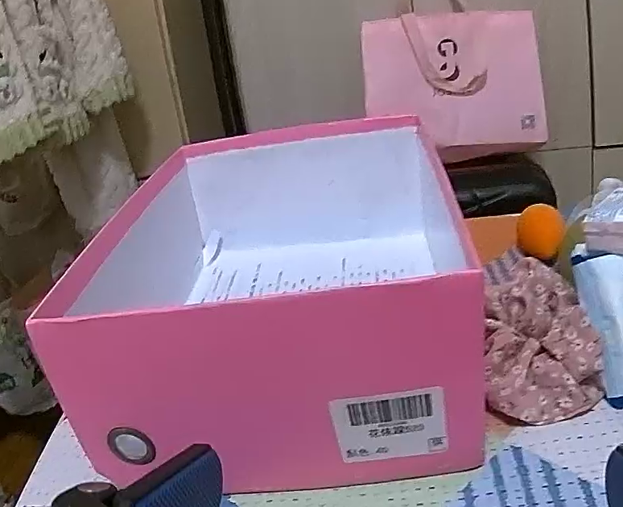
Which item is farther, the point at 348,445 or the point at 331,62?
the point at 331,62

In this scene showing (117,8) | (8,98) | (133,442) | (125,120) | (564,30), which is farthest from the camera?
(125,120)

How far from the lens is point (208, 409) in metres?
0.26

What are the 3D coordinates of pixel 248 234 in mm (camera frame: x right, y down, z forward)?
(-56, -17, 535)

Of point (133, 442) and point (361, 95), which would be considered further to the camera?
point (361, 95)

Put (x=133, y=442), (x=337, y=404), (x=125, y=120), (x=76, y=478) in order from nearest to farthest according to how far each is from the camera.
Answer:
(x=337, y=404)
(x=133, y=442)
(x=76, y=478)
(x=125, y=120)

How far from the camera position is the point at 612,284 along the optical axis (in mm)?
290

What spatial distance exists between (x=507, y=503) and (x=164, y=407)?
6.45 inches

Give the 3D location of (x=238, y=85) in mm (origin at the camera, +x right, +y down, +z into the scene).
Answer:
(-150, -332, 1160)

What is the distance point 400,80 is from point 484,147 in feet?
0.62

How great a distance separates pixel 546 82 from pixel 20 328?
118.2cm

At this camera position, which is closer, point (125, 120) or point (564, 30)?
point (564, 30)

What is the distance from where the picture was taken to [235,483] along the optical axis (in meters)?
0.28

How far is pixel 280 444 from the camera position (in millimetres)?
268

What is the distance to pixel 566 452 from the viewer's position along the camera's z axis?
0.27 meters

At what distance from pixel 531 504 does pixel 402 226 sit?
30.4 cm

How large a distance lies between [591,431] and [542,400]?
3.1cm

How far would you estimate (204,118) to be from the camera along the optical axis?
1.38 m

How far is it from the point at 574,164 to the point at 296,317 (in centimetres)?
111.1

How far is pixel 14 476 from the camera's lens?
1.30 m

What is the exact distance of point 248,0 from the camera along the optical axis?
3.563 feet

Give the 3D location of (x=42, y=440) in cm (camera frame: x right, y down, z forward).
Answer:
(-72.3, 46.4, 141.4)

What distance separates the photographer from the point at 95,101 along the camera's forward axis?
1.12 m
